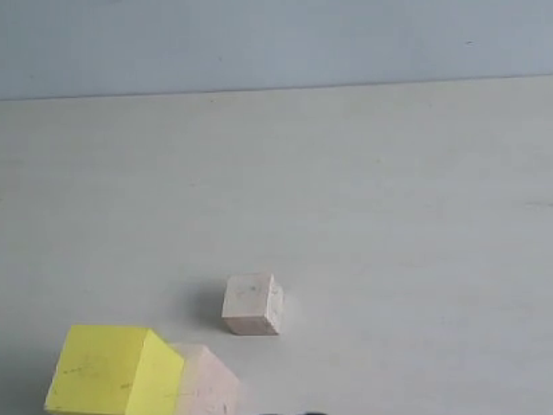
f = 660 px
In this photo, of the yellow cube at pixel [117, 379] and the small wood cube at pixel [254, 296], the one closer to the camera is the yellow cube.
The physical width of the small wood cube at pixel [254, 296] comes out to 49 millimetres.
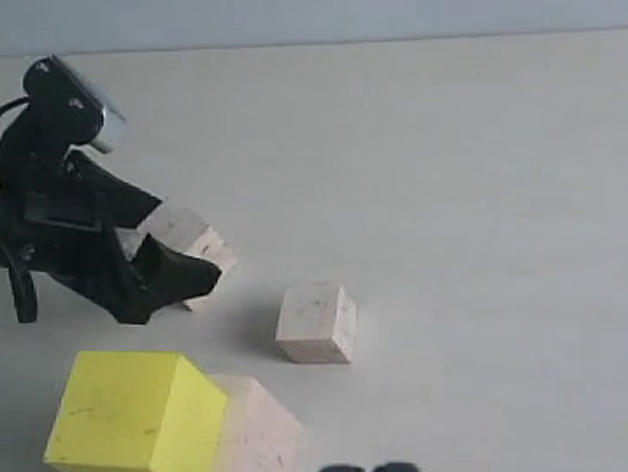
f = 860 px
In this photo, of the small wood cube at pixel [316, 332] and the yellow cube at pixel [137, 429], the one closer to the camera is the yellow cube.
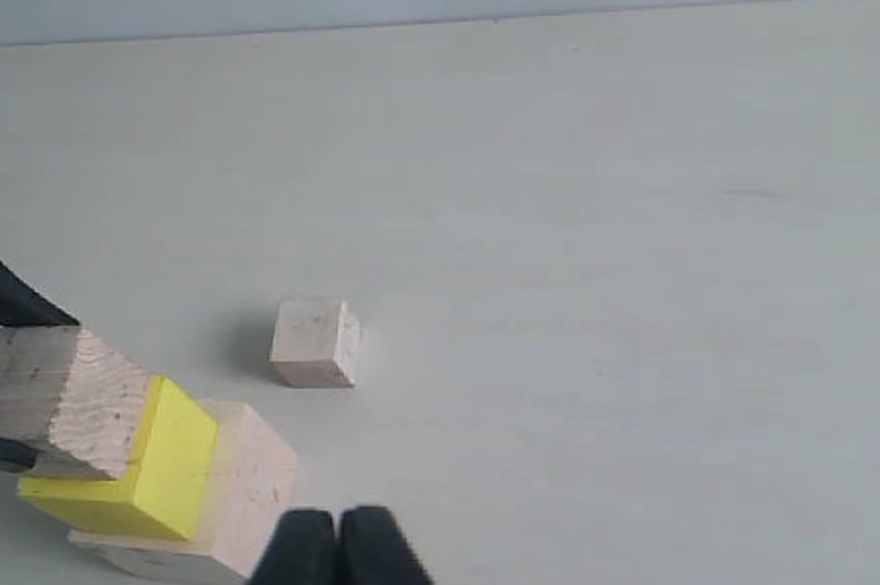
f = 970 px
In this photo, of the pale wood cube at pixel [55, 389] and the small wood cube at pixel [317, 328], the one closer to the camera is the pale wood cube.
